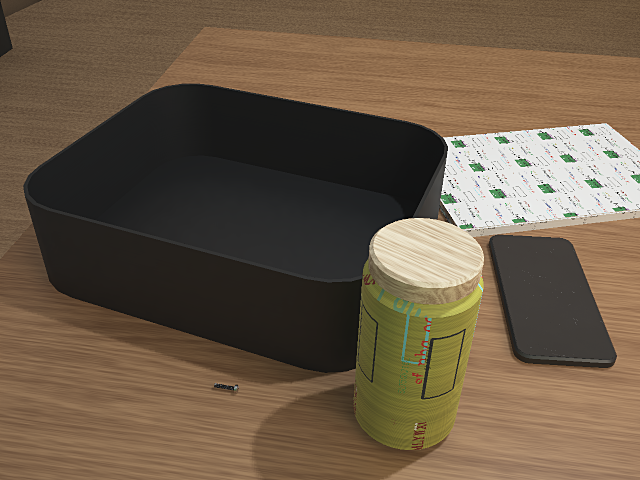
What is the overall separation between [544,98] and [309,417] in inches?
23.10

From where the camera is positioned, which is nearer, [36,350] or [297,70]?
[36,350]

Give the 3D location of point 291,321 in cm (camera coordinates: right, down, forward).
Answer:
(-1.9, 5.5, 45.1)

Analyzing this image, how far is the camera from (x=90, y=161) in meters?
0.585

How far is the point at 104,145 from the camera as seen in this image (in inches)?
23.57

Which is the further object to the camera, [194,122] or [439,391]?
[194,122]

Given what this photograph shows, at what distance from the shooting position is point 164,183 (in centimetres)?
66.4

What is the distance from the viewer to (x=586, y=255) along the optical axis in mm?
587

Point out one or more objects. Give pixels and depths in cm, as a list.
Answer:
- phone (549, 303): 52.2 cm
- jar (415, 330): 35.4 cm

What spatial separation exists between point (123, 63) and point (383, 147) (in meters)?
2.364

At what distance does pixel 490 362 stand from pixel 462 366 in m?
0.105

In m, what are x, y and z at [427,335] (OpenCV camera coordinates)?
(0.057, 0.051, 0.355)

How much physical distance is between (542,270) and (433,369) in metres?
0.226

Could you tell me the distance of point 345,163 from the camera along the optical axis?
2.142ft

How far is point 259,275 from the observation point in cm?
43.8

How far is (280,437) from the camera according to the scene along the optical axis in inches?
16.78

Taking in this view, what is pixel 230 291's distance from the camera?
45.7 centimetres

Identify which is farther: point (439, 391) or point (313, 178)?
point (313, 178)
